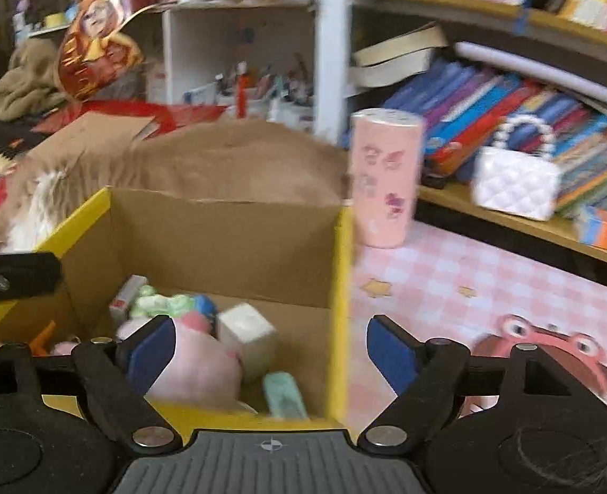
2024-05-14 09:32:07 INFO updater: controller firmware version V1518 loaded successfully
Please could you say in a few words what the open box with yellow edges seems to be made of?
Cardboard
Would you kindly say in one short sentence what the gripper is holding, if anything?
The gripper is not holding anything.
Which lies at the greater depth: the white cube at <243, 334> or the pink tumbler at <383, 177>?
The pink tumbler.
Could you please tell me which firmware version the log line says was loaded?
Version V1518
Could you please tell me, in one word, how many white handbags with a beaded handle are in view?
One
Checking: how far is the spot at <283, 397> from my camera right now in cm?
27.8 cm.
